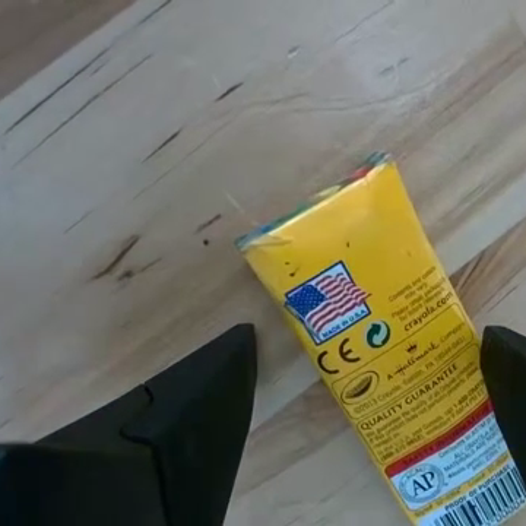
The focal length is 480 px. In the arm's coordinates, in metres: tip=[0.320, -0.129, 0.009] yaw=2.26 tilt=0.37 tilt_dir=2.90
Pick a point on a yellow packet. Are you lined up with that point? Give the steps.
Yellow packet: at (396, 364)
Going straight down, the gripper lands at: (366, 349)
Error right in the picture ≈ 0.000 m
Error up in the picture ≈ 0.001 m
Picture right, in the arm's axes = (cos(yaw), sin(yaw)) = (cos(2.26), sin(2.26)) = (-0.636, 0.772)
Picture up, in the arm's axes = (-sin(yaw), cos(yaw)) = (-0.772, -0.636)
Move = error right * picture right + error up * picture up = 0.000 * (-0.636, 0.772) + 0.001 * (-0.772, -0.636) = (-0.001, -0.001) m
Goal = tip + move = (0.320, -0.129) + (-0.001, -0.001) = (0.319, -0.130) m
Distance to move = sqrt((-0.001)^2 + (-0.001)^2) = 0.001 m
Lined up (within 0.02 m)? 0.001 < 0.02, so yes
